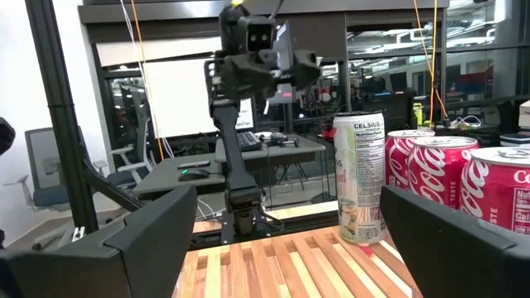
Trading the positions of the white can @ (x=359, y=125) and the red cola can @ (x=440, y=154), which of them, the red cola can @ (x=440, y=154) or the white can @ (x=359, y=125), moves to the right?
the white can
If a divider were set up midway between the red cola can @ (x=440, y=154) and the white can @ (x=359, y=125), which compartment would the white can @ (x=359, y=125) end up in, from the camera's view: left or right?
left
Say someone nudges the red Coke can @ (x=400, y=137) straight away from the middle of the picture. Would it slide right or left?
right
